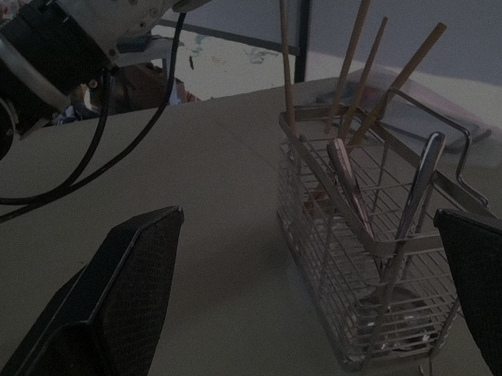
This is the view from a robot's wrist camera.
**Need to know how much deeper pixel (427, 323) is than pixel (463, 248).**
19.9 cm

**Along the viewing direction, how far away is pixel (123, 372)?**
6.5 cm

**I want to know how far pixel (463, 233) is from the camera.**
8.8 cm

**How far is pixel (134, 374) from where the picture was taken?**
6.9 cm

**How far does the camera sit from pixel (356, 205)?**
25.3 cm

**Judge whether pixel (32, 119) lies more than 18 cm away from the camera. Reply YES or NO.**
YES

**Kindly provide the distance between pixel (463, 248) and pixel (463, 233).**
0.4 cm

